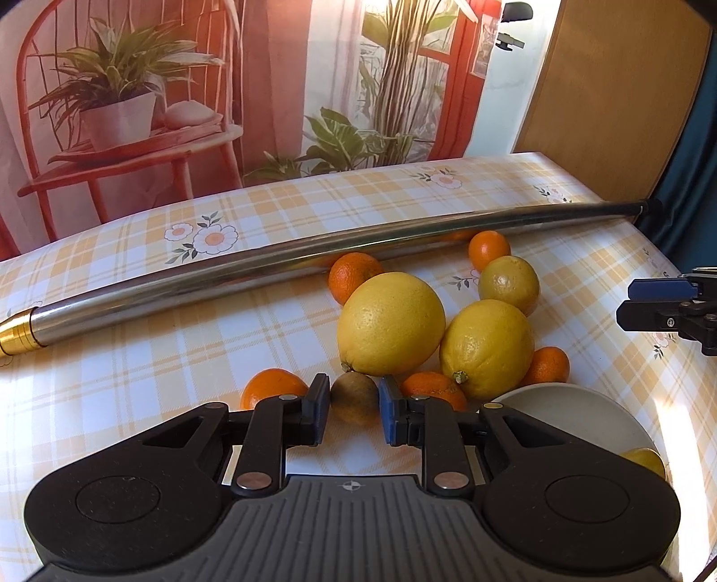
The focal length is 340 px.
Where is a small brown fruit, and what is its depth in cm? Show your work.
Location: (354, 397)
Endpoints: (355, 372), (355, 425)
Size in pixels = 425 − 372 = 53 px
Actual size ≈ 2.4 cm
Depth = focal length × actual size ÷ size in pixels = 340 × 2.4 ÷ 53 = 15.4 cm
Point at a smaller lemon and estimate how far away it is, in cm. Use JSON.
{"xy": [509, 283], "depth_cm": 20.9}
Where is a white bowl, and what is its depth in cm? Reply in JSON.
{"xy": [569, 417], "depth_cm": 17.0}
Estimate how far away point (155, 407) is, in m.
0.16
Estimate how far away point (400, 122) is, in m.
0.60
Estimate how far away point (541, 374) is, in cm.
17.6
